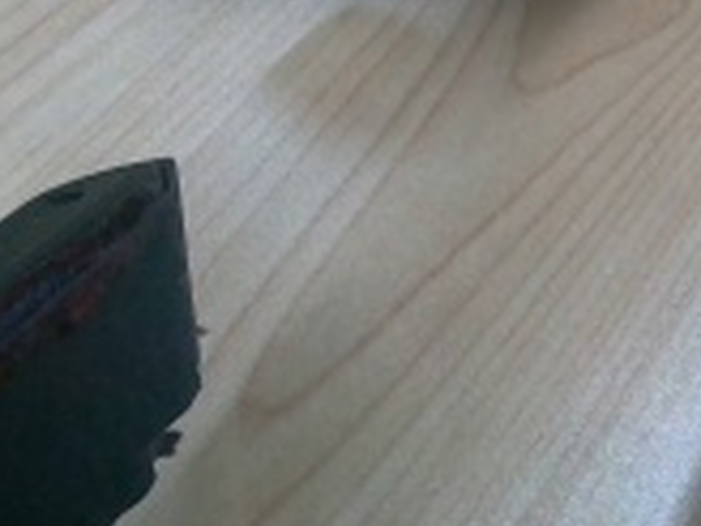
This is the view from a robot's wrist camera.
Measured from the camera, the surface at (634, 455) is 10.8 cm away.
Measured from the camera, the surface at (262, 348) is 11.4 cm away.
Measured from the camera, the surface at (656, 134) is 12.8 cm away.
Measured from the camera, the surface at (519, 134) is 12.8 cm away.
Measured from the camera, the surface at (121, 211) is 7.8 cm away.
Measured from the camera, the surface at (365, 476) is 10.7 cm away.
